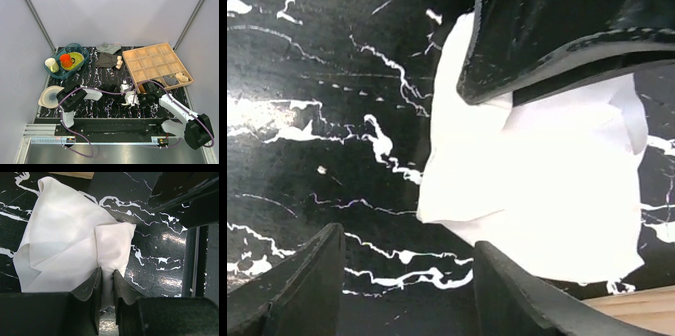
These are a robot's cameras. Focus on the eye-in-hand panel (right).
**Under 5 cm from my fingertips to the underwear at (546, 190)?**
No

